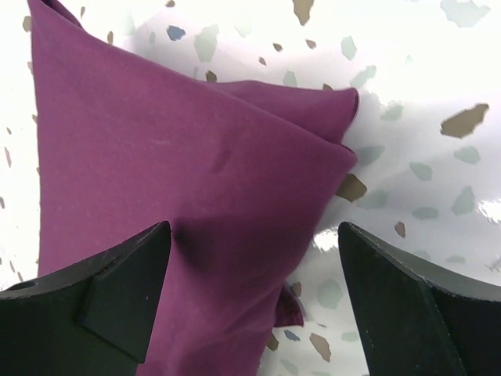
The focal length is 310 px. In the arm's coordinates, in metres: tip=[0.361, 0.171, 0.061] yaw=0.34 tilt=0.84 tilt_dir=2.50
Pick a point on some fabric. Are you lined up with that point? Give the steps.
Fabric: at (145, 145)
Spot straight below the gripper: (253, 229)
Offset right in the picture ~ -0.052 m
Offset up in the picture ~ 0.040 m
Picture right, in the arm's axes = (cos(yaw), sin(yaw)) = (cos(0.34), sin(0.34)) = (0.943, 0.333)
Picture up, in the arm's axes = (-sin(yaw), cos(yaw)) = (-0.333, 0.943)
Move = offset right * picture right + offset up * picture up = -0.052 * (0.943, 0.333) + 0.040 * (-0.333, 0.943) = (-0.062, 0.020) m
New position = tip + move = (0.361, 0.171) + (-0.062, 0.020) = (0.299, 0.191) m
Length of the move = sqrt((-0.062)**2 + 0.020**2) = 0.065 m
Lined up (within 0.02 m)? 0.065 >= 0.02, so no
